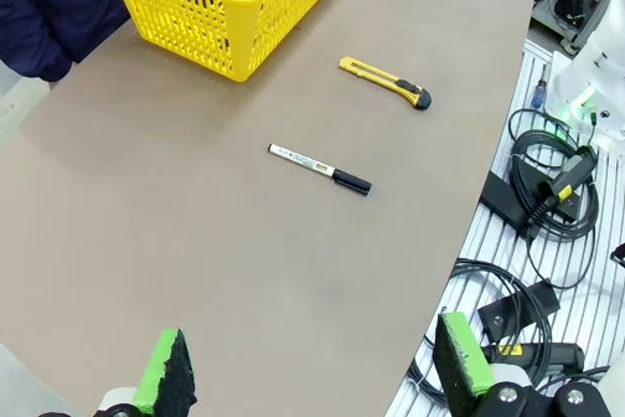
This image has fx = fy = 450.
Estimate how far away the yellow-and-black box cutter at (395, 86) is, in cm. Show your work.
Real span ~ 14.3 cm
Endpoints: (341, 60), (429, 103)
Span in pixels = sqrt((429 - 341)**2 + (103 - 60)**2) = 98 px
Depth = focal length * real span / span in pixels = 450 * 14.3 / 98 = 65.7 cm
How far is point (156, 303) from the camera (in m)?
0.469
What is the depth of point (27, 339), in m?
0.435
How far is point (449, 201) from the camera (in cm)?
55.4
